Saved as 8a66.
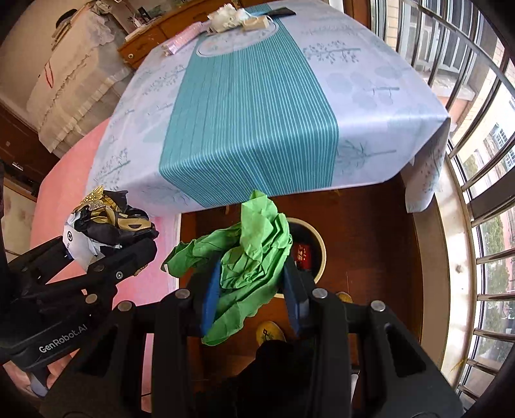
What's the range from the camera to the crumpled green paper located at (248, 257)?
~95 mm

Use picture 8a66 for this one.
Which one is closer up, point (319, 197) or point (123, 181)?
point (123, 181)

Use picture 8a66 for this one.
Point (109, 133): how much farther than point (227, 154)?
~141 mm

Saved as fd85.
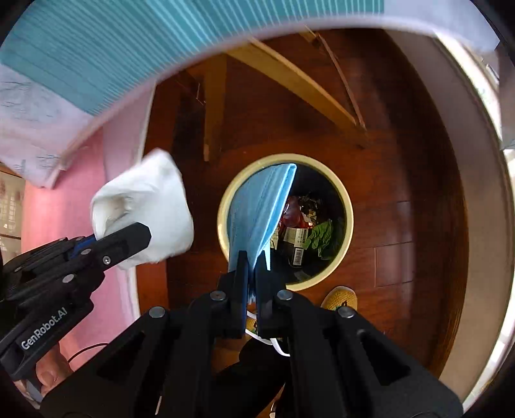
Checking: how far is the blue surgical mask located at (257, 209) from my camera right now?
~115 mm

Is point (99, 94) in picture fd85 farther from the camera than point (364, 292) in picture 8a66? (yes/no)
no

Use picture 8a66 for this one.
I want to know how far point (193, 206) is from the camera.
~328 mm

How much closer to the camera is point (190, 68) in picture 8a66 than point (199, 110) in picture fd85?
405 mm

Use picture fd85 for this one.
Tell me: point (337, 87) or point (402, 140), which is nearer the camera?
point (402, 140)

